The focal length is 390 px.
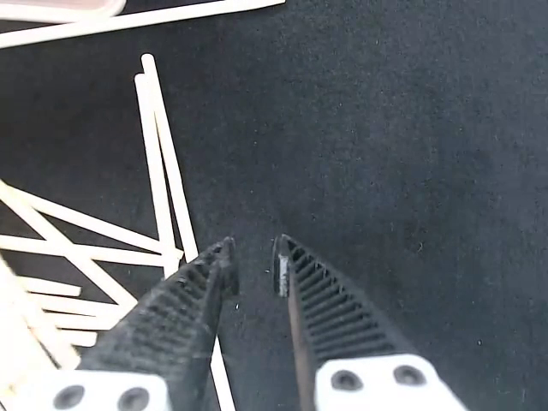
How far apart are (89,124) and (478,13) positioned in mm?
222

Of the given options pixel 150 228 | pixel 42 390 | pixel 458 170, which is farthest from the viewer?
pixel 458 170

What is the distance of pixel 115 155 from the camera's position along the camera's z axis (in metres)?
0.182

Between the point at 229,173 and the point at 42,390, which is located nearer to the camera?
the point at 42,390

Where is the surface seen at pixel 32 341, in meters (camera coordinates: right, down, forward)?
(-0.100, 0.060, 0.165)

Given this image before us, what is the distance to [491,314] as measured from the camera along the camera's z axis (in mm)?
203

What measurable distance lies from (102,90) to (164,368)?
14.7 centimetres

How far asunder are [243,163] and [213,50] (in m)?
0.060

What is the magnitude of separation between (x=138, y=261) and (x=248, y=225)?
5.3 centimetres

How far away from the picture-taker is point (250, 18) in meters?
0.202

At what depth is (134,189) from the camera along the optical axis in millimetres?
181

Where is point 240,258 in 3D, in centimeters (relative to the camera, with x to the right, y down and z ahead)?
(-1.4, 2.8, 18.5)

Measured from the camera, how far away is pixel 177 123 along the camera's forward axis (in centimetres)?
18.8

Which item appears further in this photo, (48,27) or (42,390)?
(48,27)

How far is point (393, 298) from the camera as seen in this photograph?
0.643ft

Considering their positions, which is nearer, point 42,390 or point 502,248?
point 42,390

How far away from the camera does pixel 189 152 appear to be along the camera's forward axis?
0.615ft

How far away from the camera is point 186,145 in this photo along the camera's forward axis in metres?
0.188

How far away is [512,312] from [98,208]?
215mm

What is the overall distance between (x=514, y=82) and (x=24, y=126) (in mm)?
259

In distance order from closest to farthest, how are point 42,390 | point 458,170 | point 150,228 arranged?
point 42,390 → point 150,228 → point 458,170

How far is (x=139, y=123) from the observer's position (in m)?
0.185

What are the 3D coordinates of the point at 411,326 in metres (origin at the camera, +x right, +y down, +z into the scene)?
(0.071, 0.063, 0.195)
